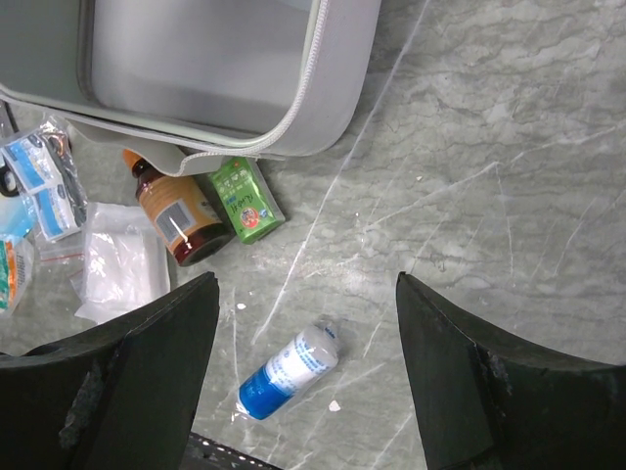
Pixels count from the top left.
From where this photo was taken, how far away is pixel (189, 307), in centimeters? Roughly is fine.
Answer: 12 centimeters
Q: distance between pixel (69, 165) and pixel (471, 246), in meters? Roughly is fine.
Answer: 0.35 meters
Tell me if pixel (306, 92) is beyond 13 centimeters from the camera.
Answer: yes
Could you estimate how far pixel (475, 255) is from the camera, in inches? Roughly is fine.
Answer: 10 inches
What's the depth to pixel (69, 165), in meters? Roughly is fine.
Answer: 0.35 meters
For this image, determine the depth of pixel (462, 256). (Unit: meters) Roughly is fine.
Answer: 0.24 meters
